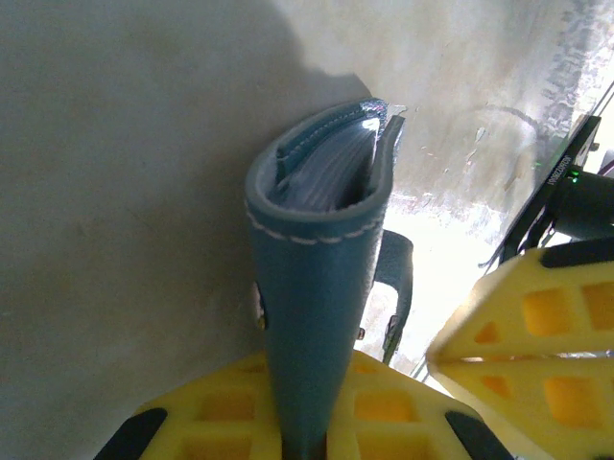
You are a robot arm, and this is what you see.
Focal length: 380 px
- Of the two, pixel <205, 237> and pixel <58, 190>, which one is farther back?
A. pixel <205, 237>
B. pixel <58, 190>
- A
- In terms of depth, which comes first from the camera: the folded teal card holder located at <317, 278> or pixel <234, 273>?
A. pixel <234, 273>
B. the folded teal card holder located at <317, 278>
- B
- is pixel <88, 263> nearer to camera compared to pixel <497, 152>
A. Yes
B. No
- A
